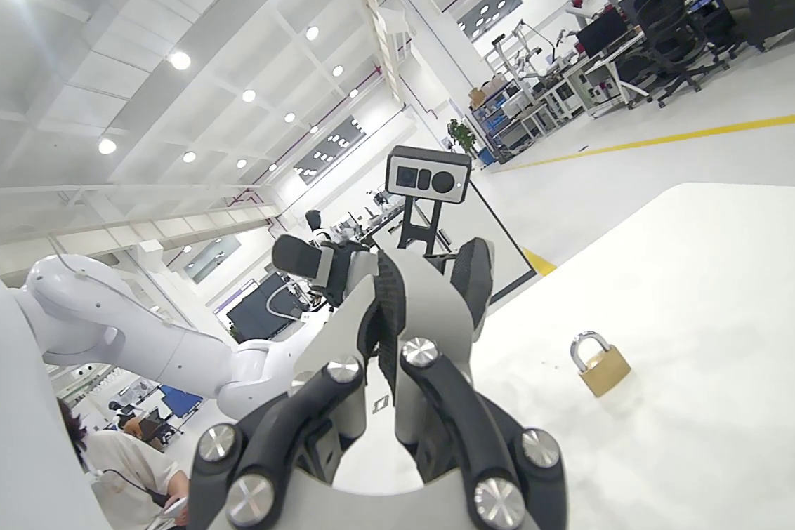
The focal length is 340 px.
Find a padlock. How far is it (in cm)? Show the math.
Position in the image: (602, 373)
Edge pixels: (579, 373), (614, 346)
Span in pixels = sqrt((614 - 579)^2 + (373 - 346)^2) = 44 px
Real span ≈ 4.3 cm
Distance from the camera = focal length * real span / span in pixels = 340 * 4.3 / 44 = 33.2 cm
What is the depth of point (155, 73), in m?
3.377
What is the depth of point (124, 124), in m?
3.649
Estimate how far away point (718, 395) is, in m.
0.244
